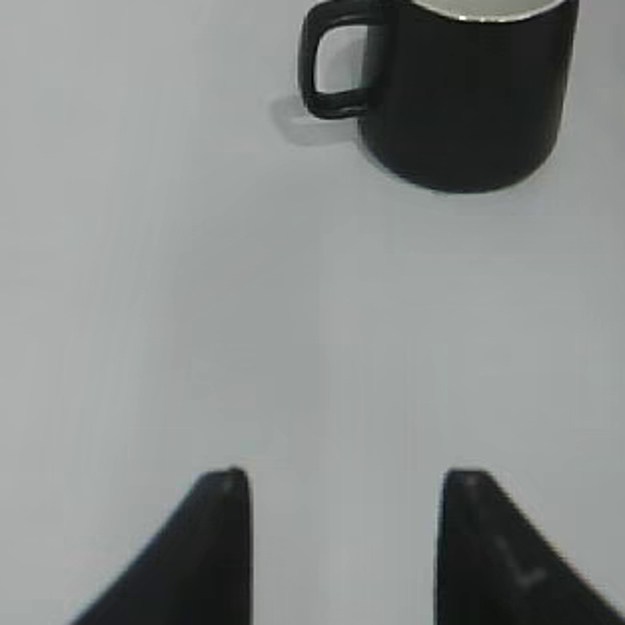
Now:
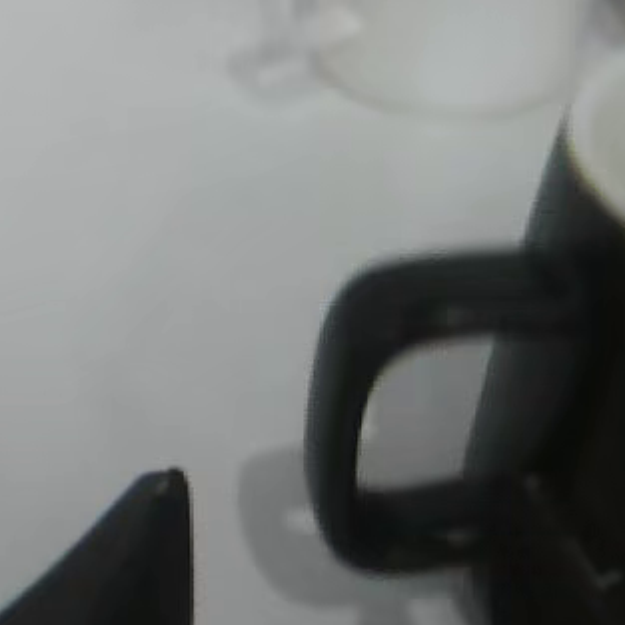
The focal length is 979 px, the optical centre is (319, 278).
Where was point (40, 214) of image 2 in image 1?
[158, 2]
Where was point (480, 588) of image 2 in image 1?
[367, 136]
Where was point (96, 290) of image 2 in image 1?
[195, 37]
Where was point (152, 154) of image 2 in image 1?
out of view
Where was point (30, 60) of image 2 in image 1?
out of view
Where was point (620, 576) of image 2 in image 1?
on the gripper
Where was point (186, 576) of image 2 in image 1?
on the gripper
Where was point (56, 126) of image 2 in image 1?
out of view
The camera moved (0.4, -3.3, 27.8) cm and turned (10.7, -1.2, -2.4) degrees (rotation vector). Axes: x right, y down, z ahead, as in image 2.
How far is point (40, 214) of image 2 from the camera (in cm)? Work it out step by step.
In image 1: (158, 2)
Lens distortion: small
Without the rotation = (158, 2) rotated by (-10.7, 1.2, 2.4) degrees = (192, 186)
Parallax in x = 192 - 40 = 152 px
Pixels from centre = 192 - 319 = -127 px
Depth = (focal length * move right - pixels from centre * move ahead) / parallax = (979 * 0.4 - (-127) * 27.8) / 152 = (391.6 - (-3530.6)) / 152 = 3922.2 / 152 = 25.8 cm
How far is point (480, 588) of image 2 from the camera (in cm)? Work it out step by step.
In image 1: (367, 136)
Lens distortion: small
Without the rotation = (367, 136) rotated by (-10.7, 1.2, 2.4) degrees = (389, 322)
Parallax in y = 322 - 588 = -266 px
Pixels from centre = 322 - 278 = 44 px
Depth = (focal length * move down - pixels from centre * move ahead) / parallax = (979 * (-3.3) - 44 * 27.8) / (-266) = (-3230.7 - 1223.2) / (-266) = -4453.9 / (-266) = 16.7 cm
